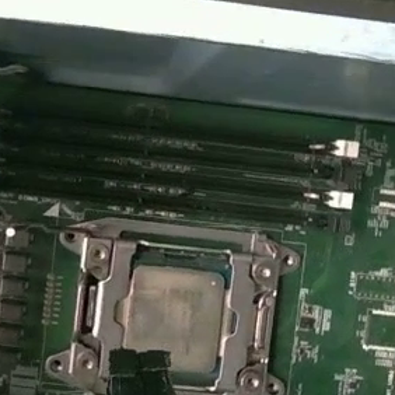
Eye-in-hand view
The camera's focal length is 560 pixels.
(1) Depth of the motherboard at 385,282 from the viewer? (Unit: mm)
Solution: It's 259 millimetres away.
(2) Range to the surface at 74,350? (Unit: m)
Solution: Around 0.230 metres.
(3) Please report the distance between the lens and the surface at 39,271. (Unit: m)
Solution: It's 0.231 metres away.
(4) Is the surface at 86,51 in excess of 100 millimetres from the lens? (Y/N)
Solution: Y
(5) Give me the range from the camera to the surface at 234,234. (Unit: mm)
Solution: Looks like 243 millimetres.
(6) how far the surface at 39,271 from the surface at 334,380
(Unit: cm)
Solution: Estimated: 13.5 centimetres.
